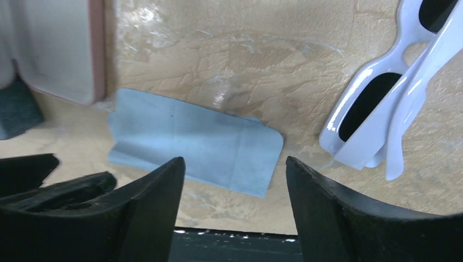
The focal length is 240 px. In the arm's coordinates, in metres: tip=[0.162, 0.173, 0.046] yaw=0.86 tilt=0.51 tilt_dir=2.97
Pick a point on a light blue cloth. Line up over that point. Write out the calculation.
Light blue cloth: pixel (164, 128)
Where the gripper would land: (247, 149)
Error right in the image ≈ -0.070 m
Error up in the image ≈ 0.011 m
Image right, in the arm's axes = (cos(yaw), sin(yaw)) = (cos(0.86), sin(0.86)) = (0.652, 0.758)
Image up, in the arm's axes = (-sin(yaw), cos(yaw)) = (-0.758, 0.652)
Move = error right × image right + error up × image up = -0.070 × (0.652, 0.758) + 0.011 × (-0.758, 0.652) = (-0.054, -0.046) m
New position = tip + move = (0.162, 0.173) + (-0.054, -0.046) = (0.108, 0.127) m
Distance to move = √((-0.054)² + (-0.046)²) = 0.071 m
Lined up before the move (within 0.02 m)? 0.071 ≥ 0.02, so no
